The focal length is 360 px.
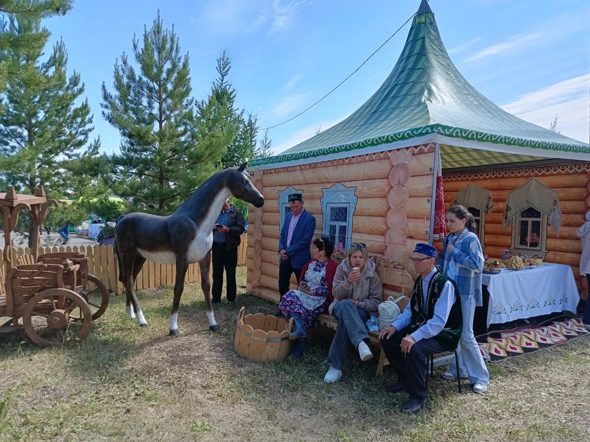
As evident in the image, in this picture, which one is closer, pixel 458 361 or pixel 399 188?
pixel 458 361

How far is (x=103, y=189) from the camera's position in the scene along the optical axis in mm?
9898

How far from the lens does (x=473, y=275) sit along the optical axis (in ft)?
11.7

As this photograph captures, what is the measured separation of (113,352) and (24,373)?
86 centimetres

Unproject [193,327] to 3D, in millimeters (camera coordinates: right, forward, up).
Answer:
(-1488, 5297, -1572)

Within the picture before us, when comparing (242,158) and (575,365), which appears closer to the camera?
(575,365)

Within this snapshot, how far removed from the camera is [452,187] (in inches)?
344

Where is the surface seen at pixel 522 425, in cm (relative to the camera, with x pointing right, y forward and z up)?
(190, 301, -172)

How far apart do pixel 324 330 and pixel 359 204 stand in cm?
182

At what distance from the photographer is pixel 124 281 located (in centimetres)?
543

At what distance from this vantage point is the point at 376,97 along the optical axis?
6469mm

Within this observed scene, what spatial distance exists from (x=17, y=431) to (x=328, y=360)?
106 inches

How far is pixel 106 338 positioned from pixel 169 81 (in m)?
6.72

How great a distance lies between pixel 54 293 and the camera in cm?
424

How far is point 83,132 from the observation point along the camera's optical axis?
11094 mm

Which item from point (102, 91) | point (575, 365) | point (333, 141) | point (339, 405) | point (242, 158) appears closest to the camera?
point (339, 405)

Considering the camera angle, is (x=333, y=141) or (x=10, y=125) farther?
(x=10, y=125)

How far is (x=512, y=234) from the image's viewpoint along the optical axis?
24.6 ft

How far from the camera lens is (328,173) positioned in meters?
5.64

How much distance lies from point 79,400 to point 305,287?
8.58 ft

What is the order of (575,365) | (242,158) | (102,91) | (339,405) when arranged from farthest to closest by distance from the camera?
(242,158) > (102,91) > (575,365) > (339,405)

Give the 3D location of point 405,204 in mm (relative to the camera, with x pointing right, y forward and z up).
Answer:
(1322, 4297, 200)

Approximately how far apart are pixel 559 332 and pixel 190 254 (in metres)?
5.50
